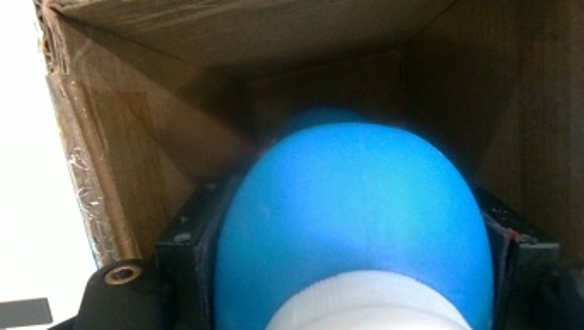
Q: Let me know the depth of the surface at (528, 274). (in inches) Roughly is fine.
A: 3 inches or so.
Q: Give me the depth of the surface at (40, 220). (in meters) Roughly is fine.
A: About 0.27 meters from the camera.
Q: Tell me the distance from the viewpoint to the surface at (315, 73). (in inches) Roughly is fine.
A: Close to 9 inches.
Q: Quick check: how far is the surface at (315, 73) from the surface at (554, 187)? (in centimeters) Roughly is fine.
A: About 16 centimeters apart.
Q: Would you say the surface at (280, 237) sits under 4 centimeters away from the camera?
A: No.
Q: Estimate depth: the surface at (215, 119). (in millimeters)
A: Depth: 150 millimeters.
